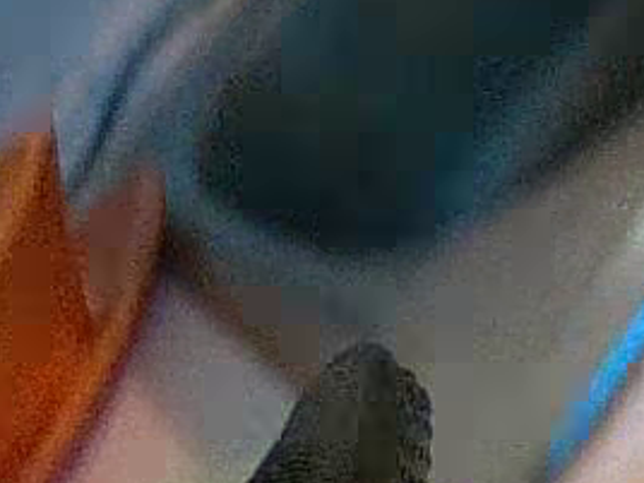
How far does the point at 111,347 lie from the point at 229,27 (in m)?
0.24

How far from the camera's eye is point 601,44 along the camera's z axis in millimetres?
551

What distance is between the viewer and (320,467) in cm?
7.6

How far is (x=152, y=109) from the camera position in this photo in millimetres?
561

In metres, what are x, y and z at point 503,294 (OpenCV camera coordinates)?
(0.040, 0.012, 0.214)

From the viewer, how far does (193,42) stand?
57.7cm

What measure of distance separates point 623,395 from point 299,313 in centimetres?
13.7

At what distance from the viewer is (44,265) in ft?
1.13

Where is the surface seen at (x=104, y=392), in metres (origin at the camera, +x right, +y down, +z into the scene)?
(-0.076, 0.055, 0.360)

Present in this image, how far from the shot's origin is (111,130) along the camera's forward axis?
57.5 cm

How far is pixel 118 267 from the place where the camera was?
39.5cm

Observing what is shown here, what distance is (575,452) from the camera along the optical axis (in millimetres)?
169

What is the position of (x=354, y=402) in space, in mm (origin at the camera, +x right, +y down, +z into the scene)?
(3, 14, 85)

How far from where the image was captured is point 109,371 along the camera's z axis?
36.2 cm
